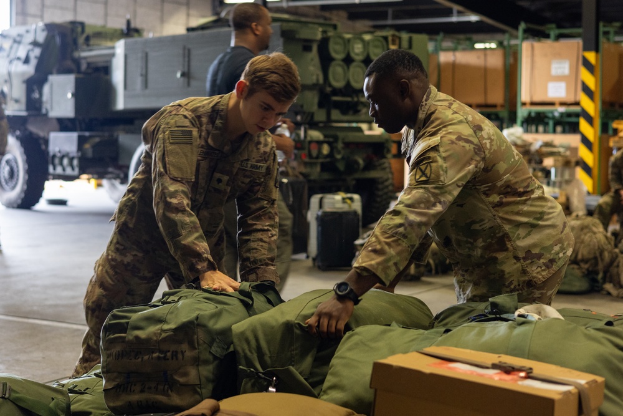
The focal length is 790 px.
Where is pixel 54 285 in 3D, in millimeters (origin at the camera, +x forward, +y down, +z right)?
(6480, 635, -2114)

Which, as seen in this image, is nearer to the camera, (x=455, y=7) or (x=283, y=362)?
(x=283, y=362)

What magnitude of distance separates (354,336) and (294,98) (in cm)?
96

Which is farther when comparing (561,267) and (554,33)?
(554,33)

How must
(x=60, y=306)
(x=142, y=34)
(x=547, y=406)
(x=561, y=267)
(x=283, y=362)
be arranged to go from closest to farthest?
(x=547, y=406), (x=283, y=362), (x=561, y=267), (x=60, y=306), (x=142, y=34)

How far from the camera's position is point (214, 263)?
264cm

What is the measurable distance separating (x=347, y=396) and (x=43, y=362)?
2.63m

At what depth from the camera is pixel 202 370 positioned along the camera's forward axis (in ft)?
7.10

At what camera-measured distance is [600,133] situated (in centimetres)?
1318

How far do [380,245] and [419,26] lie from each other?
24.3 metres

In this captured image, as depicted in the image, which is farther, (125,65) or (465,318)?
(125,65)

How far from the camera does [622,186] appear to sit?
7707 millimetres

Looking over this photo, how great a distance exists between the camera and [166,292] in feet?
7.97

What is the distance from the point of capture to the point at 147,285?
3.04m

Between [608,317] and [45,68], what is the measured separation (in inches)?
441

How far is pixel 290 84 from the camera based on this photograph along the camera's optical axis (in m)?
2.64

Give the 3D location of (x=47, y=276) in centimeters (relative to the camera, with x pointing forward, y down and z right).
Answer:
(690, 60, -232)

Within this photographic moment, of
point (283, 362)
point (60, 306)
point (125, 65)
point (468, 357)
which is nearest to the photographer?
point (468, 357)

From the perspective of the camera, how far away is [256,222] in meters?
2.99

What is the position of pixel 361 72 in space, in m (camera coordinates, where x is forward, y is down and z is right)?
(9.57, -1.64, 0.61)

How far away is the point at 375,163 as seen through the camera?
10188 mm

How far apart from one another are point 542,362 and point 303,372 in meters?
0.67

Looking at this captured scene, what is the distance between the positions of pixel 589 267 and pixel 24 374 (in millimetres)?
4393
